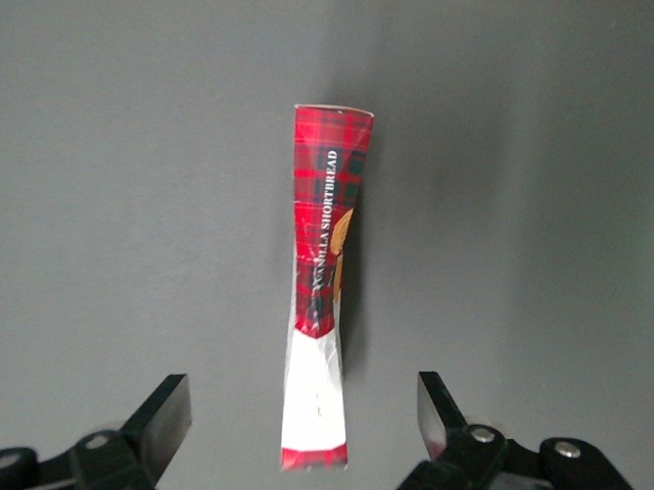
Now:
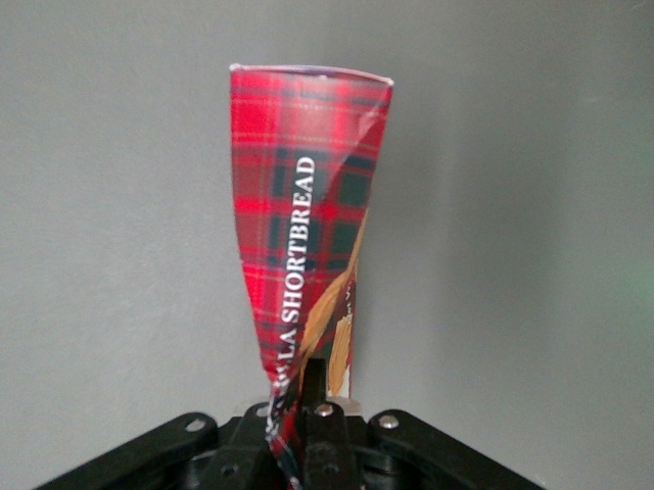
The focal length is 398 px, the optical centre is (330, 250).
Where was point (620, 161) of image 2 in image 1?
out of view
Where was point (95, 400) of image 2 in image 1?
[120, 355]
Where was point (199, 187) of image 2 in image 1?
[216, 146]
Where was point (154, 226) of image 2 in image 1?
[172, 186]
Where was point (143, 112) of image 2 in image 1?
[158, 67]
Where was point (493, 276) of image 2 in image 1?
[532, 246]
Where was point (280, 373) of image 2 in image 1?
moved
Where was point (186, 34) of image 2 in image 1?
out of view
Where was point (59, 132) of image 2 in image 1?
[77, 89]
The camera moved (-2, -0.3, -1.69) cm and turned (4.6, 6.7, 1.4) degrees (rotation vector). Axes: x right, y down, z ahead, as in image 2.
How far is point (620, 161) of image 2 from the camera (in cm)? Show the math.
In image 1: out of view, so can't triangulate
Depth by eye ≈ 38.5 cm
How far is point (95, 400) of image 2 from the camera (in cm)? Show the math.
In image 1: (120, 355)
Lens distortion: small
Without the rotation = (120, 355) rotated by (-4.6, -6.7, -1.4) degrees = (53, 406)
Shift in x = 53 − 95 = -42 px
Pixels from centre = 53 − 330 = -277 px
Depth = (focal length × move right − pixels from centre × move ahead) ÷ shift = (398 × (-2) − (-277) × (-1.69)) ÷ (-42) = (-796 − 468.13) ÷ (-42) = -1264.13 ÷ (-42) = 30.1 cm
